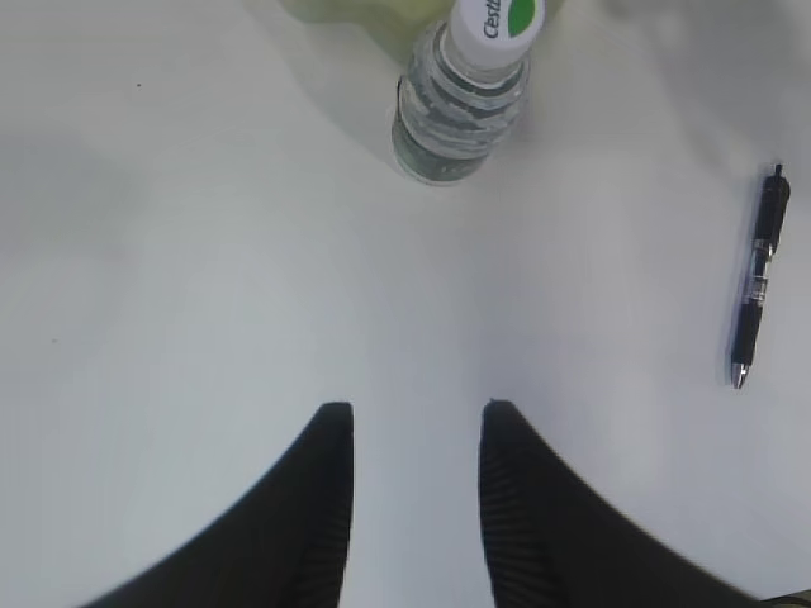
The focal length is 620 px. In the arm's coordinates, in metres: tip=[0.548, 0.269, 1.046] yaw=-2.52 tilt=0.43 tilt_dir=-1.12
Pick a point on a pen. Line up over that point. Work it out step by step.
Pen: pixel (776, 195)
Where the gripper would land: (378, 362)
Gap right in the image: about 0.255 m
Gap up in the image: about 0.107 m
Image right, in the arm's axes = (cos(yaw), sin(yaw)) = (cos(-2.52), sin(-2.52)) = (-0.813, -0.582)
Image up, in the arm's axes = (-sin(yaw), cos(yaw)) = (0.582, -0.813)
Move = gap right * image right + gap up * image up = 0.255 * (-0.813, -0.582) + 0.107 * (0.582, -0.813) = (-0.145, -0.235) m
Target = tip + move = (0.548, 0.269) + (-0.145, -0.235) = (0.403, 0.034) m
Distance to move = sqrt((-0.145)^2 + (-0.235)^2) = 0.276 m
Lined up before the move (within 0.02 m)? 0.276 >= 0.02, so no
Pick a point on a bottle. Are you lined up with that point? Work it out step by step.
Bottle: pixel (463, 85)
Where the gripper would land: (378, 362)
Gap right in the image: about 0.030 m
Gap up in the image: about 0.124 m
Image right, in the arm's axes = (cos(yaw), sin(yaw)) = (cos(-2.52), sin(-2.52)) = (-0.813, -0.582)
Image up, in the arm's axes = (-sin(yaw), cos(yaw)) = (0.582, -0.813)
Move = gap right * image right + gap up * image up = 0.030 * (-0.813, -0.582) + 0.124 * (0.582, -0.813) = (0.048, -0.118) m
Target = tip + move = (0.548, 0.269) + (0.048, -0.118) = (0.596, 0.151) m
Distance to move = sqrt(0.048^2 + (-0.118)^2) = 0.127 m
Lined up (within 0.02 m)? 0.127 >= 0.02, so no
